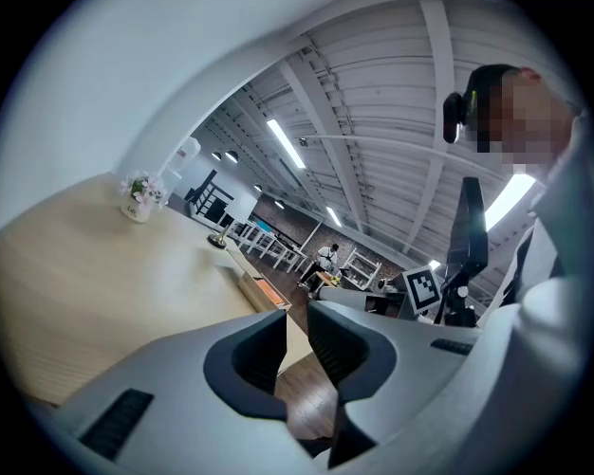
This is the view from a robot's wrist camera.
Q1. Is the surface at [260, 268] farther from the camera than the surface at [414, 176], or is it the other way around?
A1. The surface at [260, 268]

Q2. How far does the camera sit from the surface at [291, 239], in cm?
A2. 511cm

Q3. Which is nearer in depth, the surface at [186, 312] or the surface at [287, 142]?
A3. The surface at [186, 312]

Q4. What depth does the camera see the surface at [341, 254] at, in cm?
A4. 483cm

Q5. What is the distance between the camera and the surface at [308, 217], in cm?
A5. 534cm

